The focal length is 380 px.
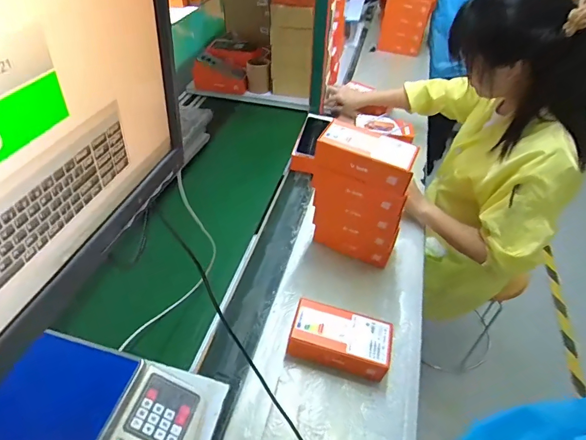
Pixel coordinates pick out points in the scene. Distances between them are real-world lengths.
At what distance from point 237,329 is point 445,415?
1139mm

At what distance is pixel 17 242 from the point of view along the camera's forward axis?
22.8 cm

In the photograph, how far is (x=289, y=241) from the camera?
3.055 ft

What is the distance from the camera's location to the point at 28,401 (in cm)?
56.6

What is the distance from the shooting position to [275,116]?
4.546 ft

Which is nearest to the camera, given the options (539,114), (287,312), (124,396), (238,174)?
(124,396)

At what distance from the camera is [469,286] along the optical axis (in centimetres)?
98.1

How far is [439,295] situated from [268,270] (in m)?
0.52

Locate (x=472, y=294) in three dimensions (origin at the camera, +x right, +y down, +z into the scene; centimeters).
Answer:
(45.7, 19.0, 98.5)

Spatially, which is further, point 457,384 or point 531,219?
point 457,384

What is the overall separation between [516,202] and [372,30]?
70.97 inches

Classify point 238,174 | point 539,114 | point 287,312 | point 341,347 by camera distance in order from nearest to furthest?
point 341,347, point 287,312, point 539,114, point 238,174

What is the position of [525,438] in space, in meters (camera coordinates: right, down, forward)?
(0.172, 0.161, 0.288)

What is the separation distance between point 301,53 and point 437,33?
114.3 centimetres

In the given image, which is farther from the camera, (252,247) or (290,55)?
(290,55)

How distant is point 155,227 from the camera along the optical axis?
39.47 inches

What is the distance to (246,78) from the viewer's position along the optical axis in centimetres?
144.2

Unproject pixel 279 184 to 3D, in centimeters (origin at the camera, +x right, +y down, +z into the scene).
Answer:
(-3.9, -10.2, 110.2)

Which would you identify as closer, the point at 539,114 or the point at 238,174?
the point at 539,114

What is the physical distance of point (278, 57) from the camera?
1.33 meters

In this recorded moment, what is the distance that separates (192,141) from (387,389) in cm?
89.5

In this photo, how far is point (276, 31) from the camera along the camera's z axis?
1285mm

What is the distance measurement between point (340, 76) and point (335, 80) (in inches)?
1.33
